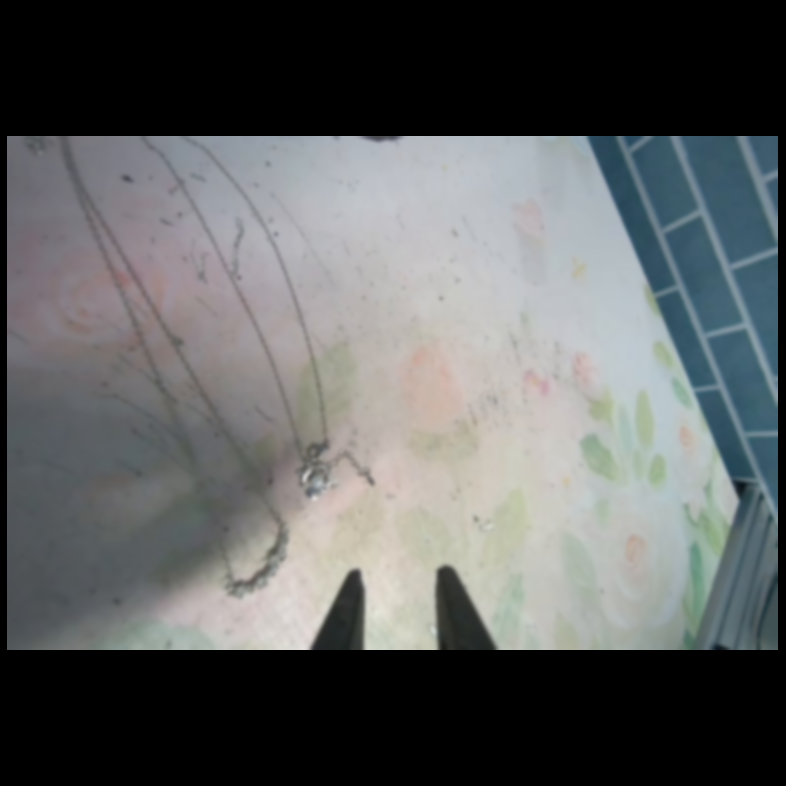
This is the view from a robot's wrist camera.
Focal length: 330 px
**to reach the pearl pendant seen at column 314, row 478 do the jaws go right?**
no

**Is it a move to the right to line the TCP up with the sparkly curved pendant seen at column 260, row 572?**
no

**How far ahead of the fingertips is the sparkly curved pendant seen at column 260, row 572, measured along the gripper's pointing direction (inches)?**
1.1 inches

